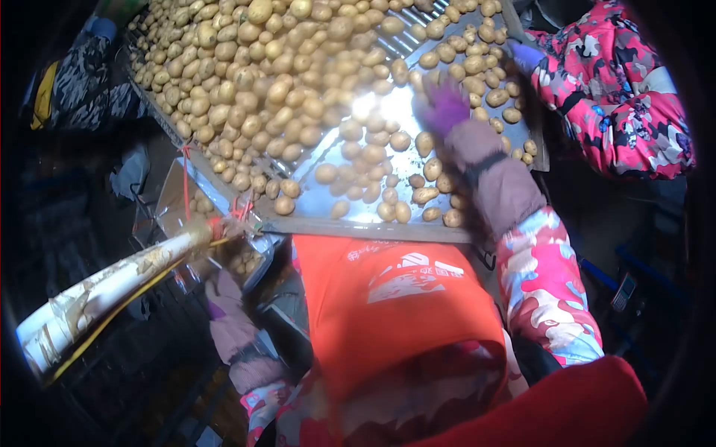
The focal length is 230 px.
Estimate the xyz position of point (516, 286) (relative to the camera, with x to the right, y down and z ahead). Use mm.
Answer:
(205, 75, 225)

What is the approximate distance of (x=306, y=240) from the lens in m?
0.560

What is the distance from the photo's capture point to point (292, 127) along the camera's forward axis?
45.7cm

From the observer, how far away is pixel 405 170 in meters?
0.498

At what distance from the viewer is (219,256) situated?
657 millimetres

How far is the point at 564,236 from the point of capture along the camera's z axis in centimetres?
21.8

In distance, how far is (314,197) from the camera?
0.536 metres

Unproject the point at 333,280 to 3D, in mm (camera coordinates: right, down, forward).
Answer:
(-39, 115, 482)

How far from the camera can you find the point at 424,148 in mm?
486

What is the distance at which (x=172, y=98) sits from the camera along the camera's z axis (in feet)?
1.232

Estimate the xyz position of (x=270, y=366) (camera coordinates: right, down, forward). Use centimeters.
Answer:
(-16.2, 27.9, 37.5)

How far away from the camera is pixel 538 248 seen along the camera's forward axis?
0.754 feet
